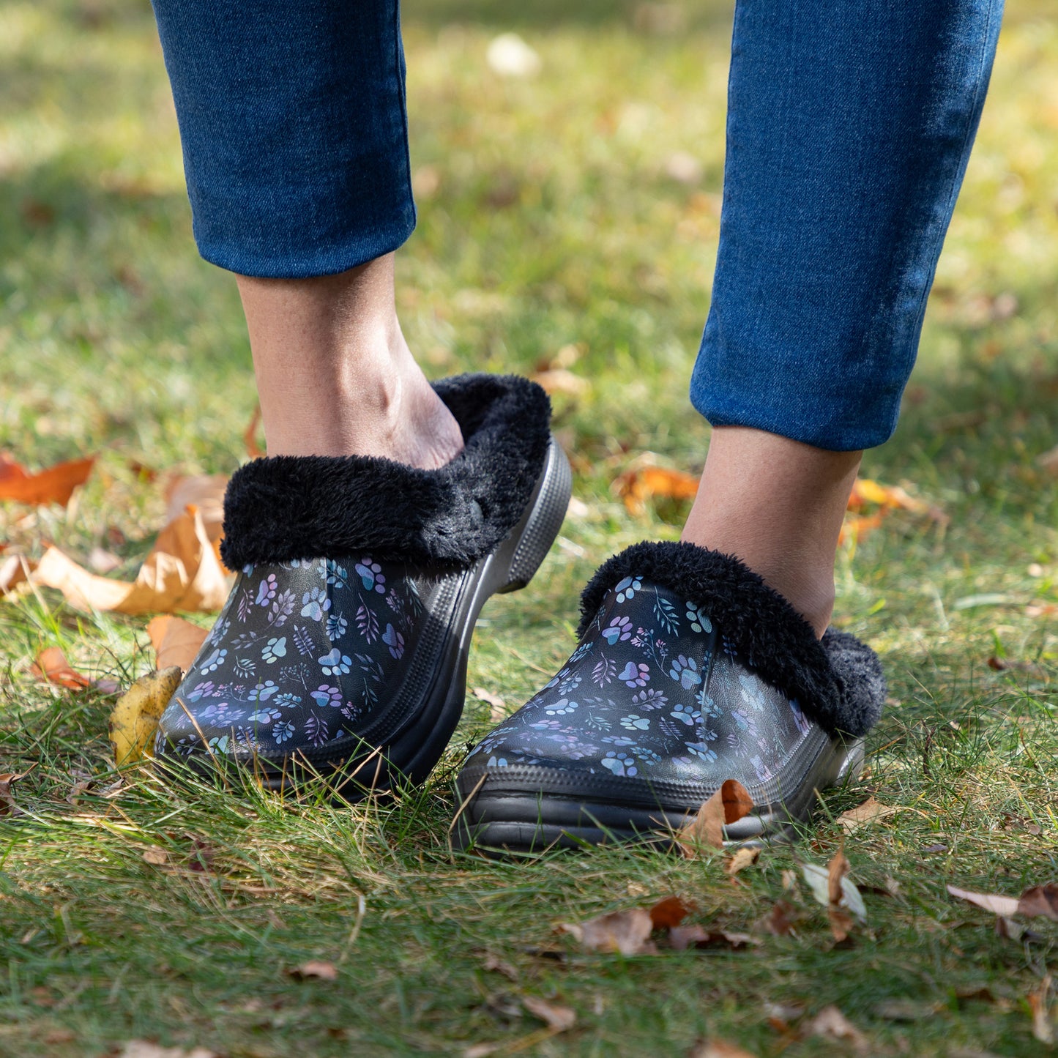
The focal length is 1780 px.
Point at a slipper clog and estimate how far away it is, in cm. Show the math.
Pixel: (675, 711)
Edges: (459, 794), (859, 641)
Size in pixels = √((859 − 459)² + (794 − 641)²) = 428 px
True size ≈ 19.9 cm
Depth = focal length × true size ÷ size in pixels = 1780 × 19.9 ÷ 428 = 82.8 cm
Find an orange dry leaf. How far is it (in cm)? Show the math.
Pixel: (157, 578)
Edges: (32, 582), (222, 567)
Size in pixels = √((222 − 32)² + (582 − 567)²) = 191 px
True size ≈ 11.5 cm
Depth = focal length × true size ÷ size in pixels = 1780 × 11.5 ÷ 191 = 107.2 cm
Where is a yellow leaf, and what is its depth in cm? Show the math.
Pixel: (140, 714)
Edges: (116, 762), (173, 665)
Size in pixels = √((173 − 116)² + (762 − 665)²) = 113 px
True size ≈ 5.5 cm
Depth = focal length × true size ÷ size in pixels = 1780 × 5.5 ÷ 113 = 86.6 cm
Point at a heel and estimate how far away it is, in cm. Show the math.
Pixel: (541, 520)
Edges: (514, 591), (565, 453)
Size in pixels = √((565 − 514)² + (591 − 453)²) = 147 px
True size ≈ 8.3 cm
Depth = focal length × true size ÷ size in pixels = 1780 × 8.3 ÷ 147 = 100.5 cm
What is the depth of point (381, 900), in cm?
75.7
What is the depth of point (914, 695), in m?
0.99
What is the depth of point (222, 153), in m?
0.85
